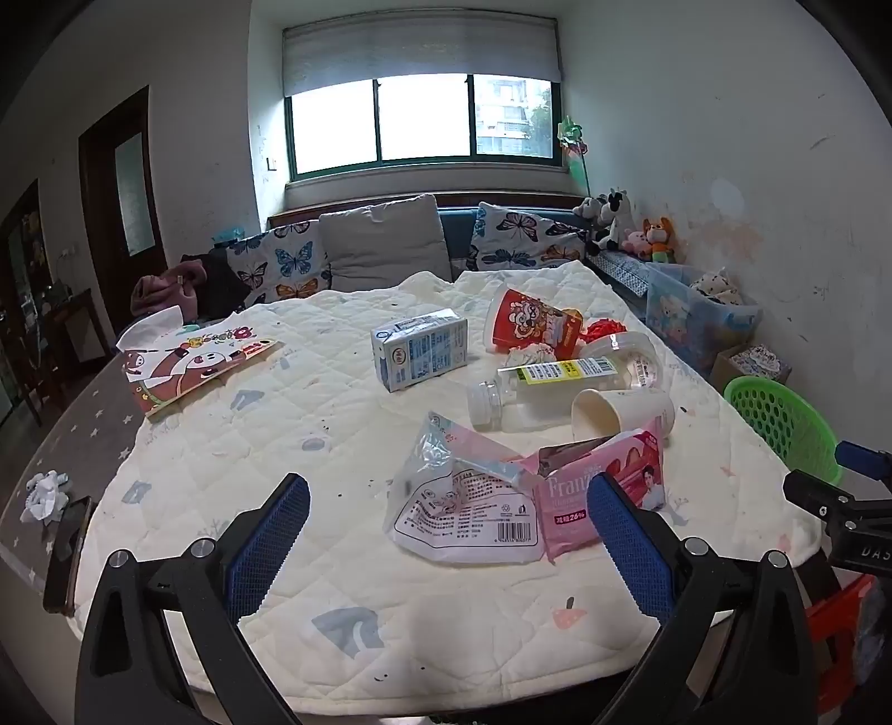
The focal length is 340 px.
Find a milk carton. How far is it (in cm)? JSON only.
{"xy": [418, 349], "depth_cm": 37.7}
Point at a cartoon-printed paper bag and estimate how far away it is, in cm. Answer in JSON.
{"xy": [195, 363], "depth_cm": 44.5}
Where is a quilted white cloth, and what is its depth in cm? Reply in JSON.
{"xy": [313, 402], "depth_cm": 38.3}
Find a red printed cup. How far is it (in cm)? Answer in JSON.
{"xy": [530, 324], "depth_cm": 40.5}
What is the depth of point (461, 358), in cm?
41.6
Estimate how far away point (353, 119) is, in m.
1.912
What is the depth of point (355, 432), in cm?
33.6
